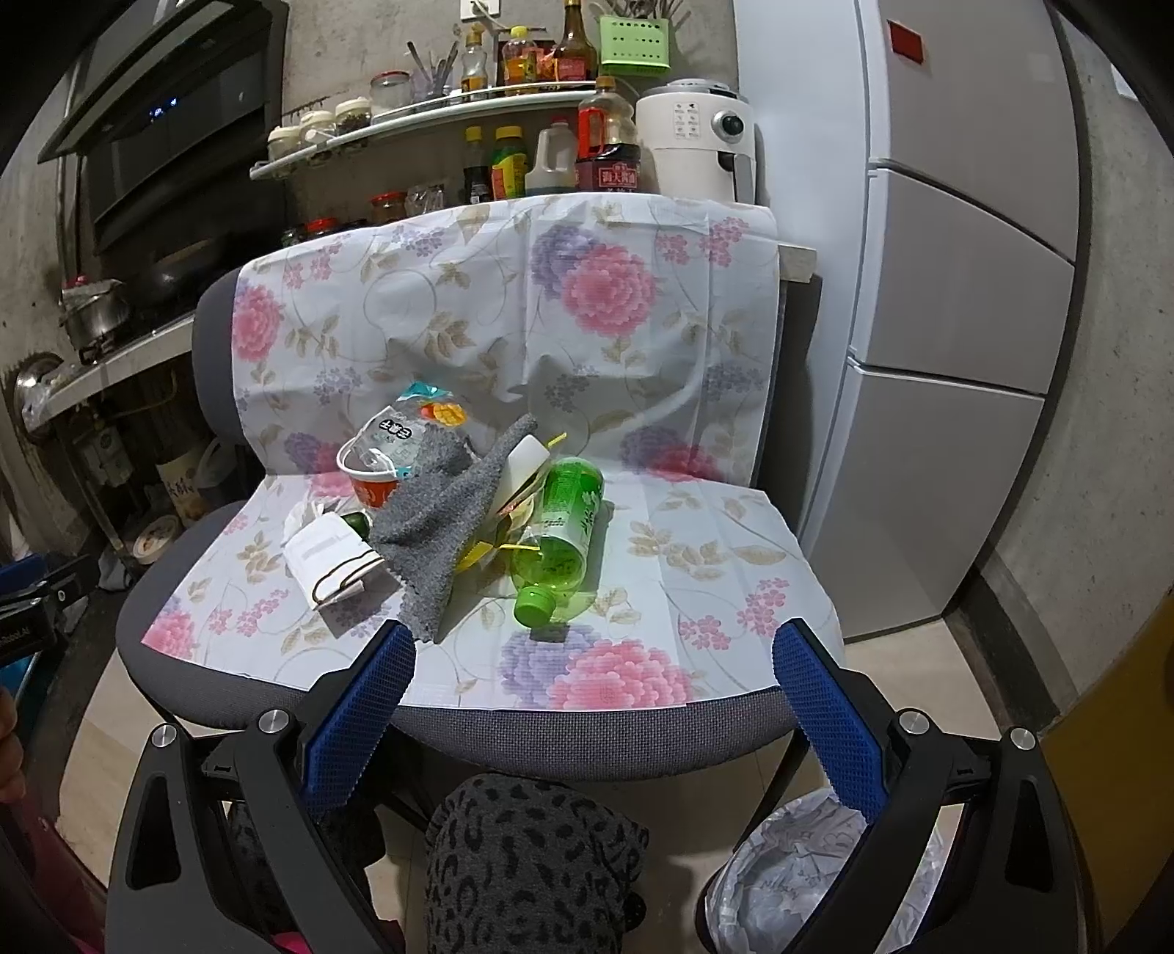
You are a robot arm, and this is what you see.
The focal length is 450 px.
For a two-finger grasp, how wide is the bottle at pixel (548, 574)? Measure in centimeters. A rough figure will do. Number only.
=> 6
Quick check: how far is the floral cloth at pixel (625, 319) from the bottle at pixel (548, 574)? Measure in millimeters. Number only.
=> 306
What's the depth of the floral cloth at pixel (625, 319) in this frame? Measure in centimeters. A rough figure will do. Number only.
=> 50
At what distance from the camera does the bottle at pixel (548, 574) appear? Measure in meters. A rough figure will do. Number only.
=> 0.39
